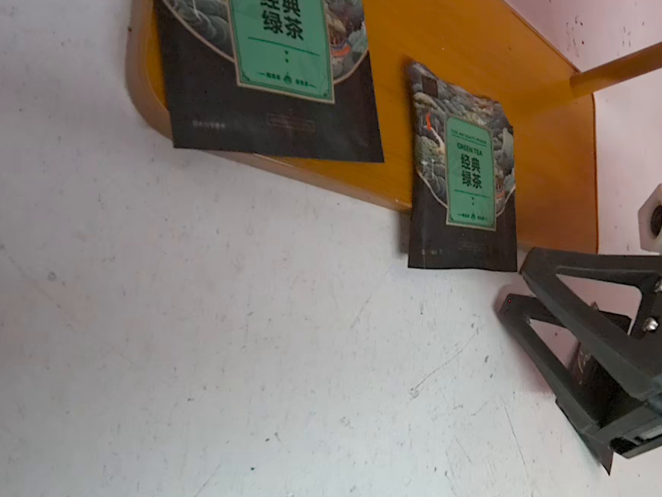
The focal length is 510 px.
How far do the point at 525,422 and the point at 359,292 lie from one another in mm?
135

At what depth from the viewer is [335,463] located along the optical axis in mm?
204

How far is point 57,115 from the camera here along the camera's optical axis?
17.2 cm

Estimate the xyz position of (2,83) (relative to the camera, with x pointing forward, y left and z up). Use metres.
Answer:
(0.167, 0.080, 0.039)

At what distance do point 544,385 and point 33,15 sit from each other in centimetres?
27.4

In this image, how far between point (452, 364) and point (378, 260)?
0.065 m

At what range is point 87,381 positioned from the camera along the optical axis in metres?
0.166

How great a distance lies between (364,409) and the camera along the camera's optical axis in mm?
214

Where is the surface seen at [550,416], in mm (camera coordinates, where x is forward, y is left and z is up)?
(290, -134, -99)

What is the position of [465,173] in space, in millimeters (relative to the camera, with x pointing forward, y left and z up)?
(247, -66, 35)

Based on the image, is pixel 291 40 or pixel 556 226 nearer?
pixel 291 40

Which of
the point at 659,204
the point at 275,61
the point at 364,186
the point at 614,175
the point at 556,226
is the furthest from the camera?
the point at 614,175

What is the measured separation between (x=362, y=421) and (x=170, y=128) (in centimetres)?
12.1

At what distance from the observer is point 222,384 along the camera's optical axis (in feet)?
0.608

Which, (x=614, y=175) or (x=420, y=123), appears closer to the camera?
(x=420, y=123)

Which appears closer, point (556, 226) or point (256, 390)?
point (256, 390)

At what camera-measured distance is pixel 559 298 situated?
21.8cm

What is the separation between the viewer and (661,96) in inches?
18.90

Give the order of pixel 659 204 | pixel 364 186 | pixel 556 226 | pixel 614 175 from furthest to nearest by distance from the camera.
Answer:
1. pixel 614 175
2. pixel 556 226
3. pixel 659 204
4. pixel 364 186

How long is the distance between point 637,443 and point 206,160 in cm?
23.0

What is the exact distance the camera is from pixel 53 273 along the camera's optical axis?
0.166 metres

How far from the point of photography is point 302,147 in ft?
0.656

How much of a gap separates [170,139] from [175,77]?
0.061ft
